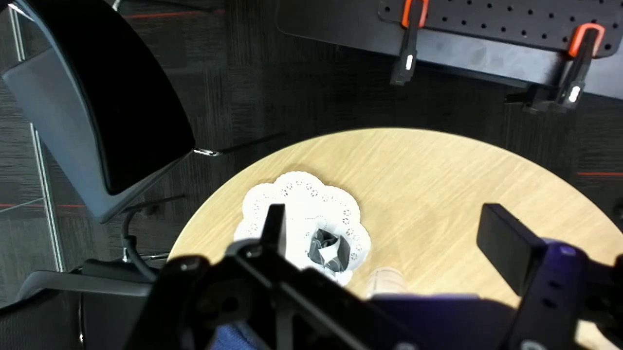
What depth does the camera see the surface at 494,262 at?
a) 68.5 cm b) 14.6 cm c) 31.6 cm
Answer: b) 14.6 cm
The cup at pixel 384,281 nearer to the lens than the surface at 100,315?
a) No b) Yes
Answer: b) Yes
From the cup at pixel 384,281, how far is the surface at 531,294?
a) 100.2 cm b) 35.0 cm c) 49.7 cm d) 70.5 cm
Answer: c) 49.7 cm
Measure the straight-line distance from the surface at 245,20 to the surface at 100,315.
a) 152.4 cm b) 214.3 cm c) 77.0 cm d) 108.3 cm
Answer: d) 108.3 cm
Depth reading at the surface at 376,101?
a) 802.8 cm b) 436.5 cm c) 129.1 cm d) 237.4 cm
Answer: c) 129.1 cm
